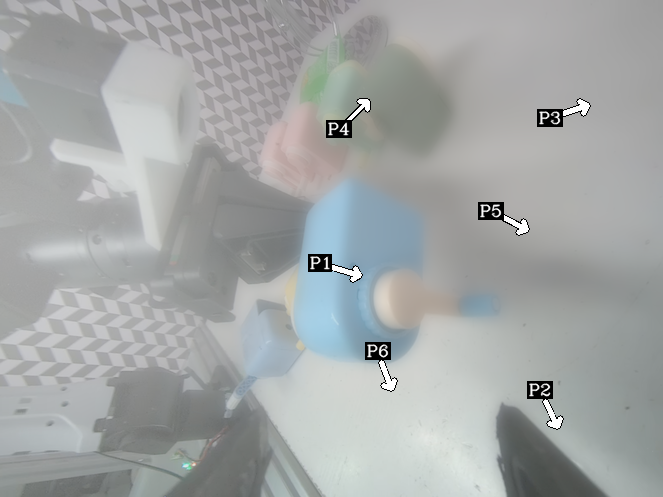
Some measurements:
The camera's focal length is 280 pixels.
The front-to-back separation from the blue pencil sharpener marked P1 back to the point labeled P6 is 4 in.
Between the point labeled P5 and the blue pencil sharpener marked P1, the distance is 6 in.
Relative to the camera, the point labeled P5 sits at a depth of 7 in.
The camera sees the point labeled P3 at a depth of 7 in.
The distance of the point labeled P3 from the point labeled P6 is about 10 in.
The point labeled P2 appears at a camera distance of 6 in.
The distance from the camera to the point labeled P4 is 10 in.
